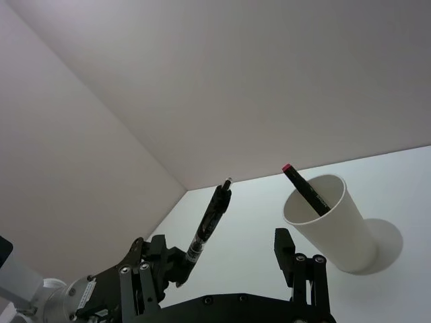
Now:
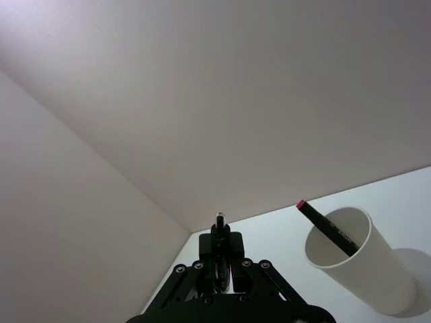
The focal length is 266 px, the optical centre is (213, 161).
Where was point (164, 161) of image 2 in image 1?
[165, 118]
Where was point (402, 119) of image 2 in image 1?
[398, 97]
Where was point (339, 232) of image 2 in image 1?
[317, 196]
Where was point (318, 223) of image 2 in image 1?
[300, 187]
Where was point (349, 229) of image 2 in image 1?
[328, 195]
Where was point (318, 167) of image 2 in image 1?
[312, 138]
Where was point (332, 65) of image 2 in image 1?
[338, 34]
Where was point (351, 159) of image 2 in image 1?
[345, 132]
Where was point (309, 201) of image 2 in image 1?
[300, 170]
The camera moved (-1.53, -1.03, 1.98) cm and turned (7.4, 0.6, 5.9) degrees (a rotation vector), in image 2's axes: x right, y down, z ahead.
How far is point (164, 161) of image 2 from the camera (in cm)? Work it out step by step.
In image 1: (165, 118)
Lens distortion: small
Corrected for the turn = (165, 118) rotated by (-7.4, -0.6, -5.9) degrees = (160, 158)
Shift in x = 160 - 164 = -4 px, too small to triangulate
Depth ≈ 78.1 cm
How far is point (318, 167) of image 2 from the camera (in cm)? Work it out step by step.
In image 1: (312, 138)
Lens distortion: small
Corrected for the turn = (312, 138) rotated by (-7.4, -0.6, -5.9) degrees = (307, 163)
Shift in x = 307 - 318 = -11 px
Pixels from centre = 307 - 213 = 94 px
Depth = (focal length × move right - pixels from centre × move ahead) / shift = (266 × (-1.53) - 94 × 1.98) / (-11) = (-406.98 - 186.12) / (-11) = -593.1 / (-11) = 53.9 cm
